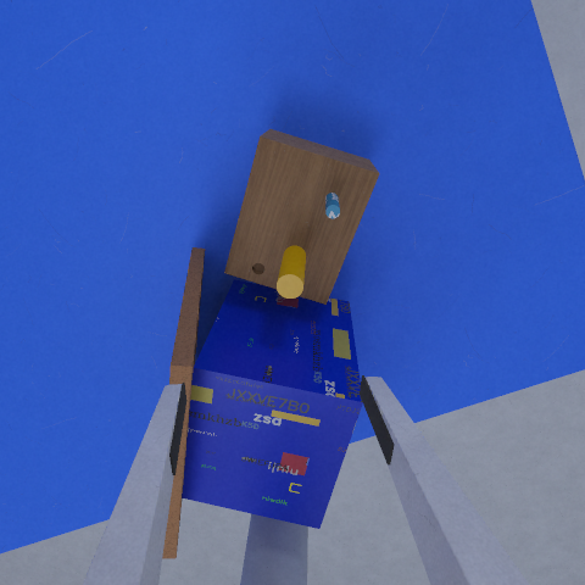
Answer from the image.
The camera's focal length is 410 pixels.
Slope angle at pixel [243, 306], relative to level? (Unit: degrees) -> 90 deg.
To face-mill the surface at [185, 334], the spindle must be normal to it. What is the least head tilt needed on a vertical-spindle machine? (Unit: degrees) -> 90 deg.
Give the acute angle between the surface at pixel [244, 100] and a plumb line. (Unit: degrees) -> 90 deg.
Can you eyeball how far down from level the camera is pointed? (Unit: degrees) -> 64 deg.
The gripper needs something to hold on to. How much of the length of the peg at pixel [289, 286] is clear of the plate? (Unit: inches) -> 2 inches.
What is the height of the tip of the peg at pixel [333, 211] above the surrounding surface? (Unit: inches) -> 1 inch.
